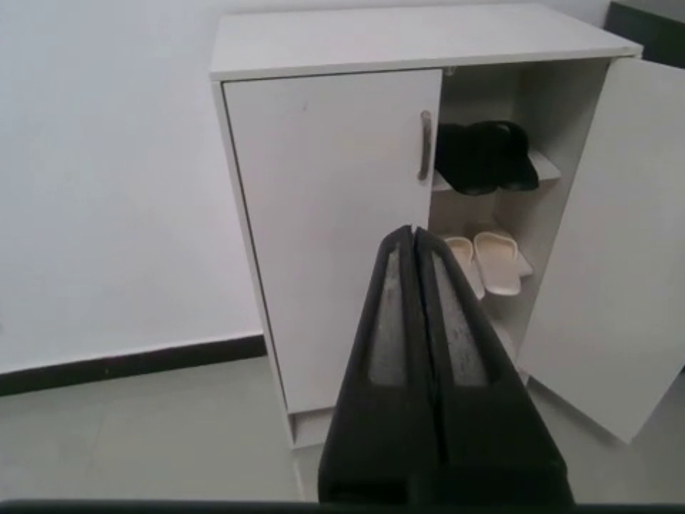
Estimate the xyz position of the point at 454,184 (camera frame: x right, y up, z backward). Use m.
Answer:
(0.164, 0.105, -0.675)

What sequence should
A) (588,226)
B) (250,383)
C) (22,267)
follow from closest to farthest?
(588,226) < (22,267) < (250,383)

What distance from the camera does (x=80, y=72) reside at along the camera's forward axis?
0.713 metres

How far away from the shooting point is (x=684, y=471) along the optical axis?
0.906 metres

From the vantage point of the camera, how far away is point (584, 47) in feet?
1.711

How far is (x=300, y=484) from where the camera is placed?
0.919 m

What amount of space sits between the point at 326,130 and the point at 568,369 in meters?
0.618

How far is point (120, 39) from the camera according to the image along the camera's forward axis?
69.4cm

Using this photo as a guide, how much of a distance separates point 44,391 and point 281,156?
3.027ft

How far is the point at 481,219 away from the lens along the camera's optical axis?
3.275ft

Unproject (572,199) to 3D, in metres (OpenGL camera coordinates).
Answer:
(0.344, 0.086, -0.676)

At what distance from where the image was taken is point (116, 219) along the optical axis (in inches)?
34.30

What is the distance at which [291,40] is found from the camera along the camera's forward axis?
1.807ft

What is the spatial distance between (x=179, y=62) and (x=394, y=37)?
0.351 meters

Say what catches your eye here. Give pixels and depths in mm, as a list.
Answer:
- cabinet (334,186): 578 mm

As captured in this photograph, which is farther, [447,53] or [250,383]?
[250,383]

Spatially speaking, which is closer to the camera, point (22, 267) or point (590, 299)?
point (590, 299)

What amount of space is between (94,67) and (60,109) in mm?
88
